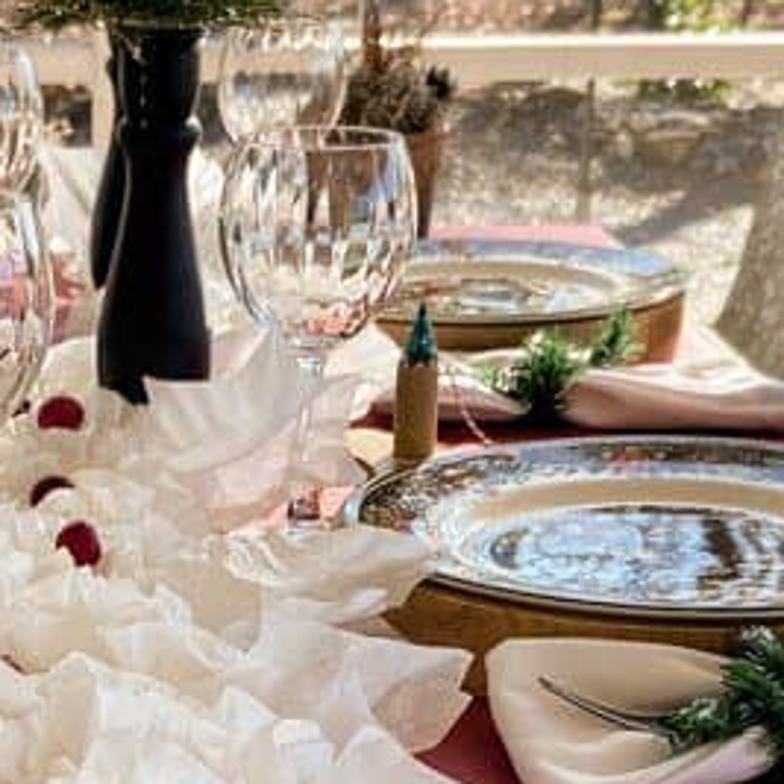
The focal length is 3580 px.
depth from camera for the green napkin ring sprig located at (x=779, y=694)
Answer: 1.51 meters
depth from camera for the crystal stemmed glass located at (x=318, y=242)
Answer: 1.83 meters
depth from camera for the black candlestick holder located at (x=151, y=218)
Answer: 1.88 meters
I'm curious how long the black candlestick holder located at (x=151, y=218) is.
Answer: 0.19 meters
